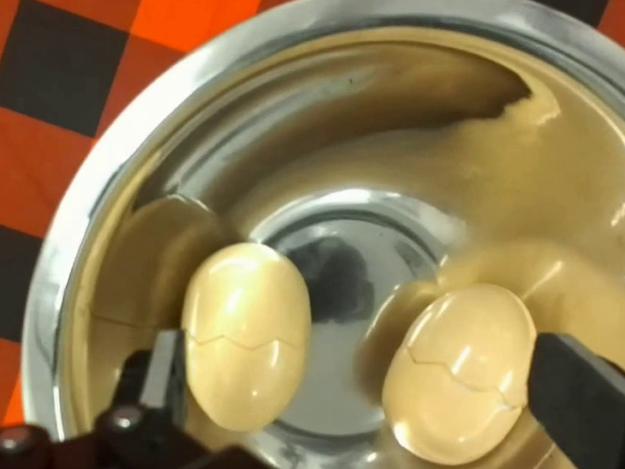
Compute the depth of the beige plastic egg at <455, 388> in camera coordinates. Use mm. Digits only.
206
